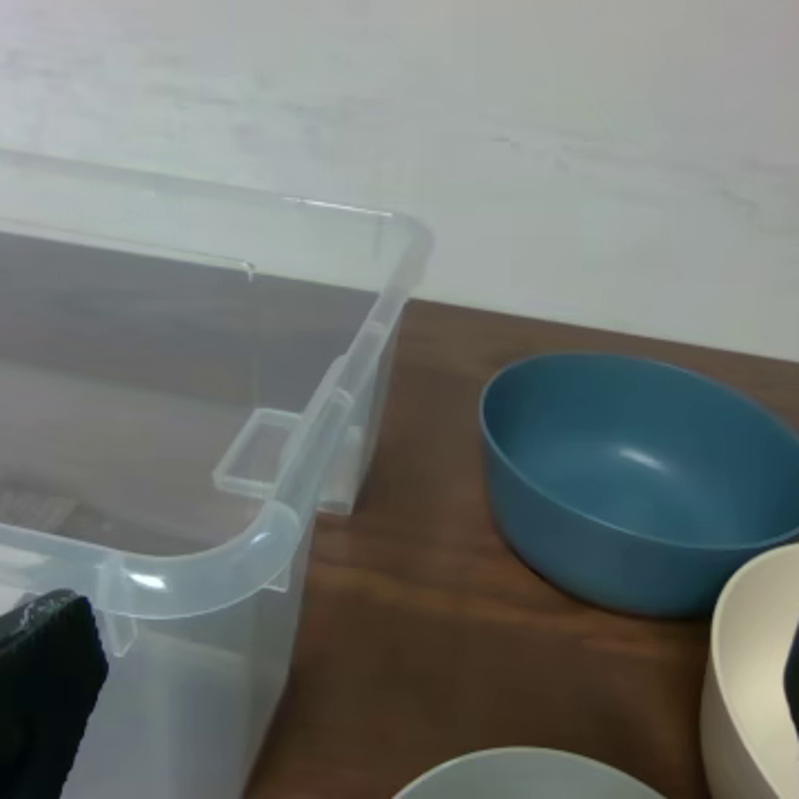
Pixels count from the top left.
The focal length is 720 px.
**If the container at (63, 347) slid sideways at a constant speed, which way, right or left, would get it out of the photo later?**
Right.

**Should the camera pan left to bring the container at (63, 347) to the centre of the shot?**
Yes.

